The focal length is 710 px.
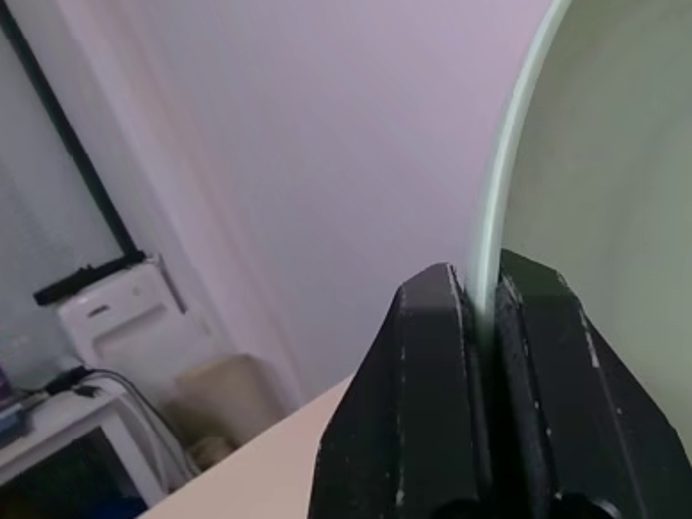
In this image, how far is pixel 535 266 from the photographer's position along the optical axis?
84 mm

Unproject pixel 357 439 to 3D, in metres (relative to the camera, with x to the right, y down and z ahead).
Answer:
(0.001, 0.017, 0.066)

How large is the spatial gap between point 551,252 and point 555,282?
0.032 meters

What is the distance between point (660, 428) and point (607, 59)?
0.237 ft

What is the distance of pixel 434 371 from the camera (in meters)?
0.068

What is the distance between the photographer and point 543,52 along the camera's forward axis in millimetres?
88

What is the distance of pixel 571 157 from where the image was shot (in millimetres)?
113

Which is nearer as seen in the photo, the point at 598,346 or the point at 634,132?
the point at 598,346

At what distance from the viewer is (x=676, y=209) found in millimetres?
124

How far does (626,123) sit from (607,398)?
0.230ft

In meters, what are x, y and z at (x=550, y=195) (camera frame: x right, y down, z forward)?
(0.033, -0.010, 0.110)

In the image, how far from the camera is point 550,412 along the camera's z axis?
0.064 metres

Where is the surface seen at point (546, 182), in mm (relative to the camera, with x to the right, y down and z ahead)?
(32, -12, 109)

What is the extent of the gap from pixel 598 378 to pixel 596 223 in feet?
0.181

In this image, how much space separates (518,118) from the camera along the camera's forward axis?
0.087 meters

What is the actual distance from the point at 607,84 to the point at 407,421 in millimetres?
78

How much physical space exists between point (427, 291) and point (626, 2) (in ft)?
0.224

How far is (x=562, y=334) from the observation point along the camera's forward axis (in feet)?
0.232

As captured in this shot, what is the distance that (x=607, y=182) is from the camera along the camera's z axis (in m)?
0.118
